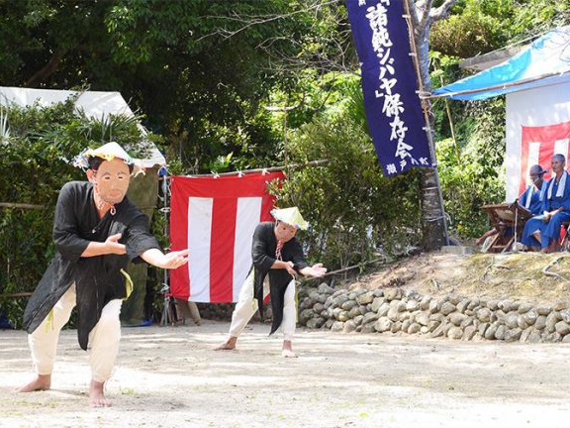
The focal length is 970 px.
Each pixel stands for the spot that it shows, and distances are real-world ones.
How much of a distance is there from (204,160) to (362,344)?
29.9ft

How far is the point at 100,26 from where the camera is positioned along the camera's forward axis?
16759mm

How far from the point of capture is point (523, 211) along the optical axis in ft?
42.5

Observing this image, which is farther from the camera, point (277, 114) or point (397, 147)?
point (277, 114)

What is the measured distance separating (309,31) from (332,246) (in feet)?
18.5

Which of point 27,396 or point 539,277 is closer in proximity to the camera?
point 27,396

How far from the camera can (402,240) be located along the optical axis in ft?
45.0

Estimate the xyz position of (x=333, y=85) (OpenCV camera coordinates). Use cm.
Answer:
(119, -311, 2350)

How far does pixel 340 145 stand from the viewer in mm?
13252

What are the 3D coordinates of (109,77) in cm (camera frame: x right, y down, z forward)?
(-313, -243, 1727)

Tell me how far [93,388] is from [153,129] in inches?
513

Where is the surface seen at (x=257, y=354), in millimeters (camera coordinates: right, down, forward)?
(-267, 1372, 9499)

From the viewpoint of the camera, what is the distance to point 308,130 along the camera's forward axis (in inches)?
531

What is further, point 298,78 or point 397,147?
point 298,78

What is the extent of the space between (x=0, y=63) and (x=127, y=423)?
12.9 meters

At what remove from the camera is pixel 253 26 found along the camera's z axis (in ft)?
53.7

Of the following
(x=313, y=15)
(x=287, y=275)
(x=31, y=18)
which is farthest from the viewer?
(x=313, y=15)

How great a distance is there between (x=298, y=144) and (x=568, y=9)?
432 cm

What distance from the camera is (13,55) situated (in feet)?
54.9

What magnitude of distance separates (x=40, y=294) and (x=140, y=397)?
943 mm

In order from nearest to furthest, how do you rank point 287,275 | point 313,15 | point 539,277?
point 287,275 → point 539,277 → point 313,15

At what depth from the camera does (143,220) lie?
6.03 meters

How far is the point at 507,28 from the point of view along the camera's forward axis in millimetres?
21745
